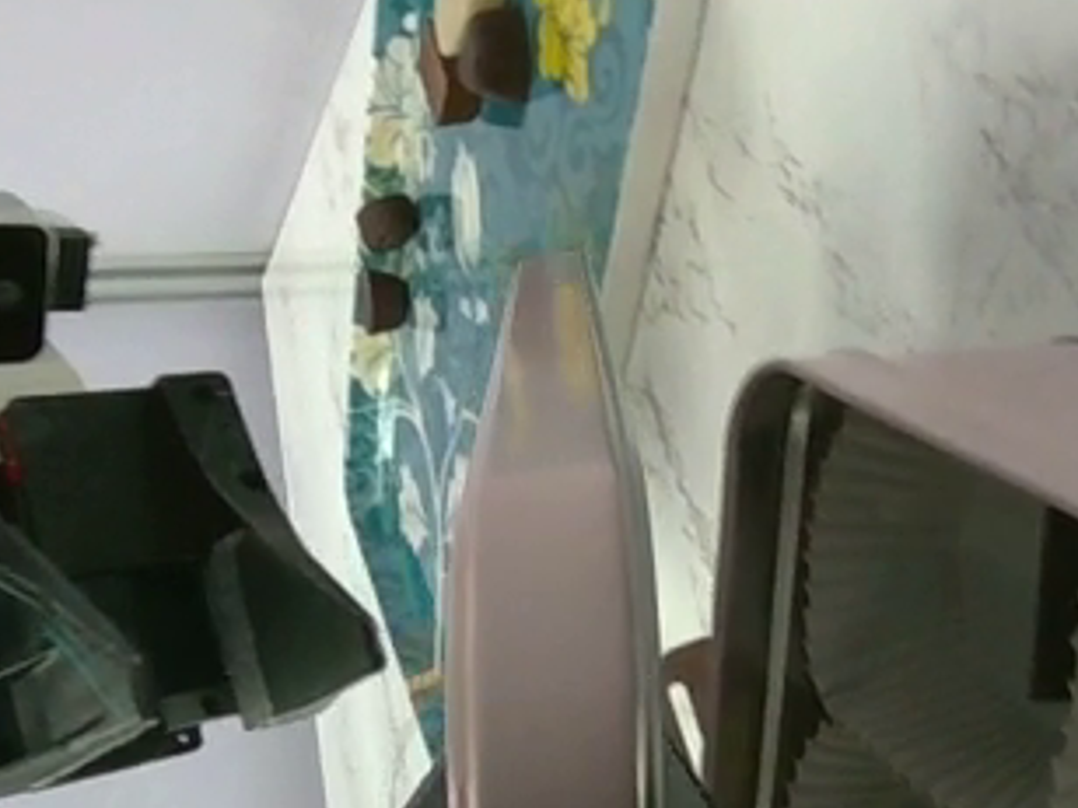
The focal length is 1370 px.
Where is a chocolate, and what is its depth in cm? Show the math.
Position in the image: (498, 47)
Opposite edges: (495, 8), (495, 99)
Size in the image = 99 − 8 = 91 px
Physical size ≈ 2.8 cm
Distance from the camera = focal length × physical size ÷ size in the image = 1370 × 2.8 ÷ 91 = 42.2 cm
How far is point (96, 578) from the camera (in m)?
0.360
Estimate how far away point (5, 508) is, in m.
0.357
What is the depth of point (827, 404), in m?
0.225
